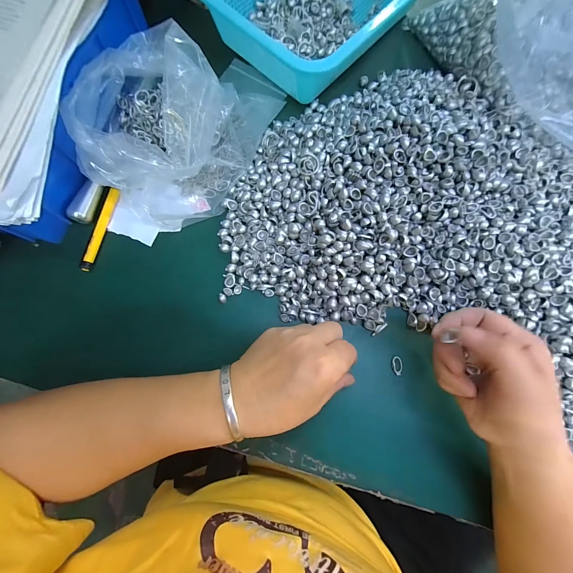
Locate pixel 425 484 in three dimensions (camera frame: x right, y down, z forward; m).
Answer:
(0.126, 0.179, 0.258)

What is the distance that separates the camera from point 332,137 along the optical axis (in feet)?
0.960

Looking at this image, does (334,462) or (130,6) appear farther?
(130,6)

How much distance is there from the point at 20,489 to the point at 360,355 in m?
0.269

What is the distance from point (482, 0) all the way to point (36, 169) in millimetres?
457

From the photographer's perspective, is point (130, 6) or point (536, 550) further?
point (130, 6)

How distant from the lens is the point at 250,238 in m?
0.289

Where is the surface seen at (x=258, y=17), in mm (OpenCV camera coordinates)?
(-34, -328, 347)

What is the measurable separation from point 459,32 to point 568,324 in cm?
33.2

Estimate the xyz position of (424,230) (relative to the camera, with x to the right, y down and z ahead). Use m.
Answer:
(0.132, -0.054, 0.273)

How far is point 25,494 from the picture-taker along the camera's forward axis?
0.591 feet

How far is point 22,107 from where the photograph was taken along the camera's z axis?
20.3 centimetres

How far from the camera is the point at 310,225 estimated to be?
284 millimetres

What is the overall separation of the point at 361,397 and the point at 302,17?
0.447 meters

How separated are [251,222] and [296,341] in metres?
0.138

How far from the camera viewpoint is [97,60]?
0.254m

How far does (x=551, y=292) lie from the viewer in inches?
10.39

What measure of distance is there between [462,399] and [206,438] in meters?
0.212

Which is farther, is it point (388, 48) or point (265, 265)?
point (388, 48)

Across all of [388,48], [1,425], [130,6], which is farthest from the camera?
[388,48]

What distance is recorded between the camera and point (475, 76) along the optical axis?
0.316 m

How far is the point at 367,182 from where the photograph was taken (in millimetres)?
279

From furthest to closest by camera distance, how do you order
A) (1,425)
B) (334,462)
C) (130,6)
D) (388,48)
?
(388,48) → (130,6) → (334,462) → (1,425)
